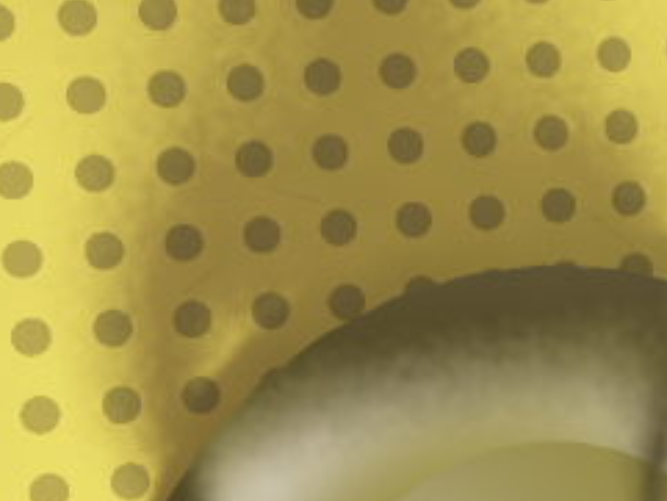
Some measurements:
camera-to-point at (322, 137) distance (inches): 7.5
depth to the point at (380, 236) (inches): 7.5
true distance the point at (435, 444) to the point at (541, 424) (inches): 1.1
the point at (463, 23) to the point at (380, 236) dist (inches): 2.3
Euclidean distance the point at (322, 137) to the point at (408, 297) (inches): 1.9
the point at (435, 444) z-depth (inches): 7.2
